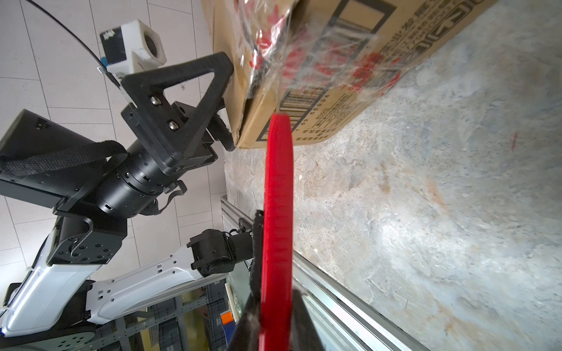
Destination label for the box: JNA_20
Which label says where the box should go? The box should go to JNA_20.
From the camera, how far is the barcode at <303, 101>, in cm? 15.4 centimetres
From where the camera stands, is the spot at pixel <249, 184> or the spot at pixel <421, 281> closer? the spot at pixel <421, 281>
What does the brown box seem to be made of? It seems to be made of cardboard.
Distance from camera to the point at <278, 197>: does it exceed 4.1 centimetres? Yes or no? yes
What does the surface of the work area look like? A mottled grey surface
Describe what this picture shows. A wrist camera view shows a long red tool pointing towards a taped box on a mottled grey surface, with a black and white robot arm at the left.
